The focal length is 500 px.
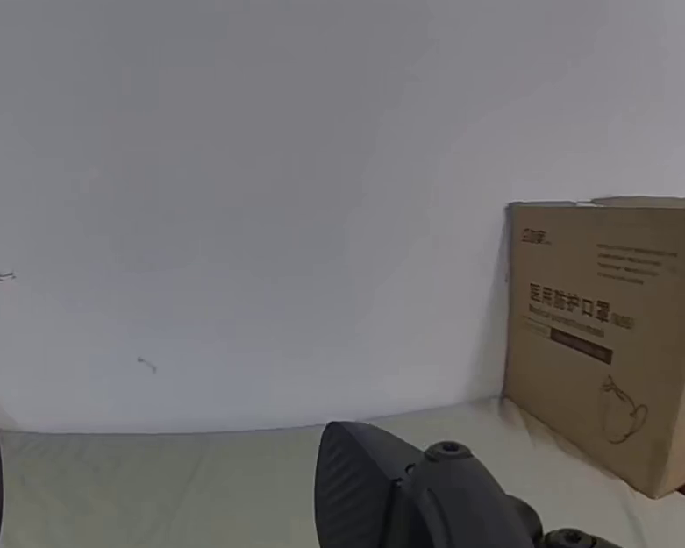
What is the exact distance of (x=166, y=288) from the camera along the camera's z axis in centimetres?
108.2

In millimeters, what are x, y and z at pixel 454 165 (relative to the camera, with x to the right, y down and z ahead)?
(291, -259, 1242)

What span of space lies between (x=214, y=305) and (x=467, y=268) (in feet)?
2.106

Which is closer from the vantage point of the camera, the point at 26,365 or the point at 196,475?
the point at 196,475

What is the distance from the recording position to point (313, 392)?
1.213 meters

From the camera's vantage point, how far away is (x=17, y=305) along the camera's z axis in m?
0.987

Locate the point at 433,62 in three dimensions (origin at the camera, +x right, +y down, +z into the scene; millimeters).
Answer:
(256, -510, 1193)

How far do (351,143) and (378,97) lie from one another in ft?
0.438

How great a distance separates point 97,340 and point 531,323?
1050mm

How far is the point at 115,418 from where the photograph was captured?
1.088 meters

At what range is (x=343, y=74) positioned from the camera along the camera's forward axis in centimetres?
113.3

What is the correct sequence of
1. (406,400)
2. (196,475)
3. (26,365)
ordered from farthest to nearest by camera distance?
1. (406,400)
2. (26,365)
3. (196,475)

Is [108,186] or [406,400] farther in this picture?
[406,400]

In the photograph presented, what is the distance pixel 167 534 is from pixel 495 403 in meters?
0.891

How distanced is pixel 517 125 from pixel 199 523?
3.862 feet

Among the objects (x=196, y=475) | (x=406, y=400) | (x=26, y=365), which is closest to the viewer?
(x=196, y=475)

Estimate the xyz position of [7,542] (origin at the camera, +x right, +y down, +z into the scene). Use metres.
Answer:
(-0.483, 0.460, 0.603)

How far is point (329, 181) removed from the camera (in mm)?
1156

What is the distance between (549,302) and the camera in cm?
116.0

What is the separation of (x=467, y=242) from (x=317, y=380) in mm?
502

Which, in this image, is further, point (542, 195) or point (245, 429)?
point (542, 195)

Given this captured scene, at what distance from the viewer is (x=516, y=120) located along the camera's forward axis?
1279mm

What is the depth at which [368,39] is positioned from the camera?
1.140 metres
